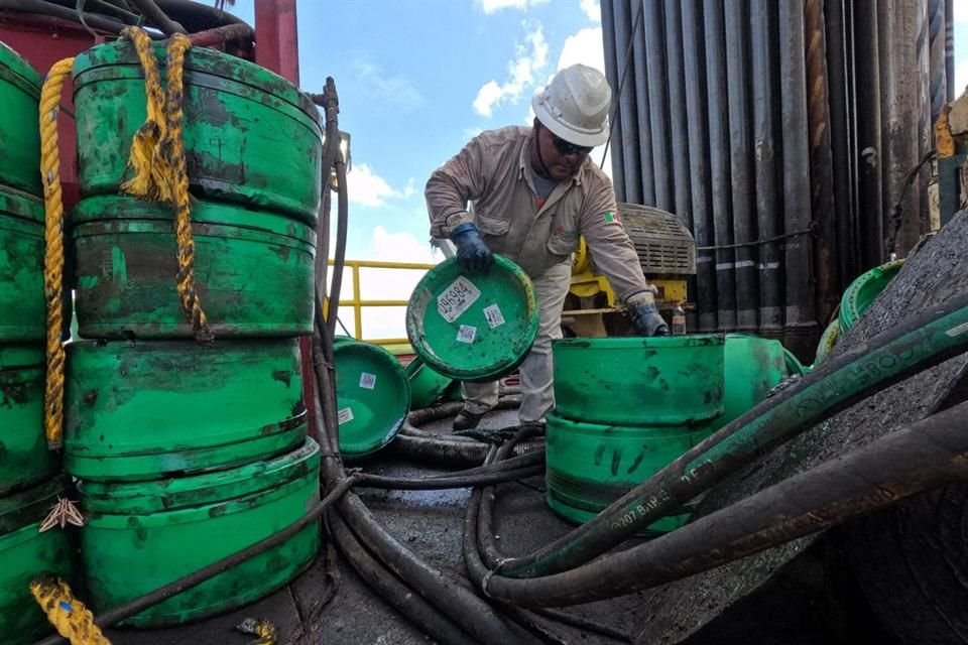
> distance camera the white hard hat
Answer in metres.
2.18
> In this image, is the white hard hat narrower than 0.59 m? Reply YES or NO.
YES
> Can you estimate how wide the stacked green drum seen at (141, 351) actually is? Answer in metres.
0.47
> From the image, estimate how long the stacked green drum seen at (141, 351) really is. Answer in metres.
1.14
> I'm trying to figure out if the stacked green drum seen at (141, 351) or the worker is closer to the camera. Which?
stacked green drum
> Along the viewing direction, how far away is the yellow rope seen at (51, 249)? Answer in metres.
1.21
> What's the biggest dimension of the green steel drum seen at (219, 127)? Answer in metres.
0.51
